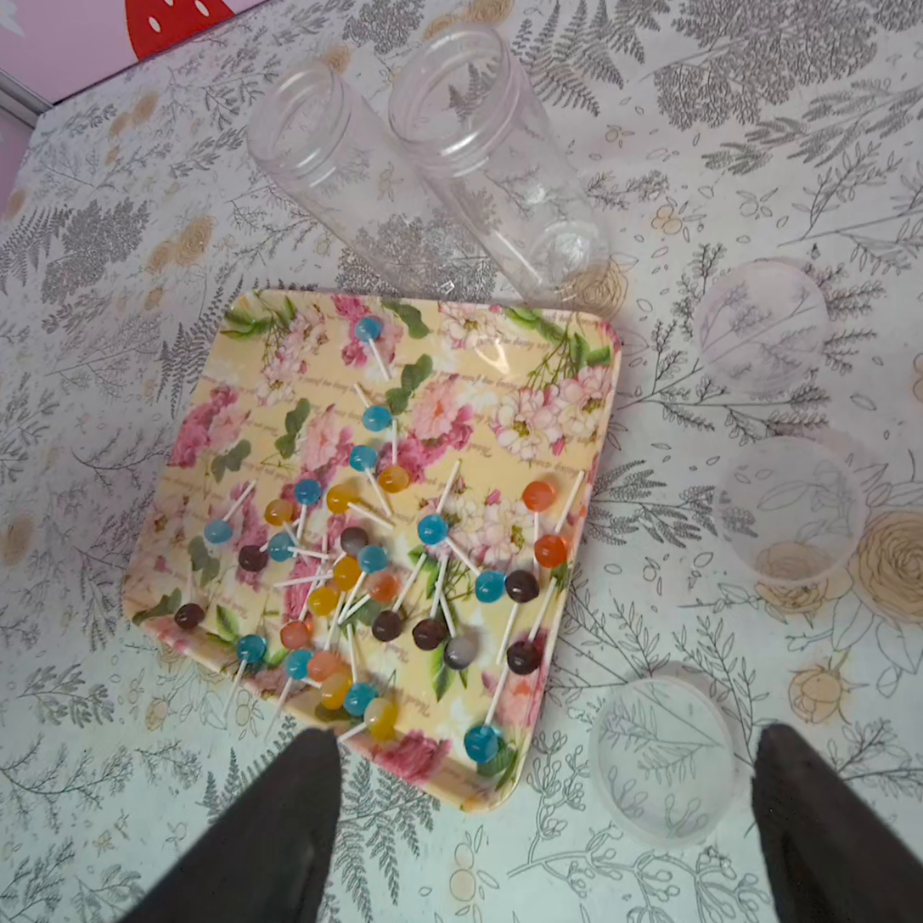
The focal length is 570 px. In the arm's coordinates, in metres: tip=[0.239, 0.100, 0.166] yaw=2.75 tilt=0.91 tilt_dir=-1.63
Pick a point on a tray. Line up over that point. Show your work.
Tray: at (265, 363)
Spot straight below the gripper: (694, 718)
Gap right in the picture ≈ -0.270 m
Gap up in the picture ≈ 0.200 m
Picture right, in the arm's axes = (cos(yaw), sin(yaw)) = (cos(2.75), sin(2.75)) = (-0.924, 0.382)
Picture up, in the arm's axes = (-sin(yaw), cos(yaw)) = (-0.382, -0.924)
Move = gap right × picture right + gap up × picture up = -0.270 × (-0.924, 0.382) + 0.200 × (-0.382, -0.924) = (0.173, -0.288) m
Goal = tip + move = (0.239, 0.100) + (0.173, -0.288) = (0.412, -0.188) m
Length of the move = √(0.173² + (-0.288)²) = 0.336 m
Lined up before moving (within 0.02 m)? 0.336 ≥ 0.02, so no
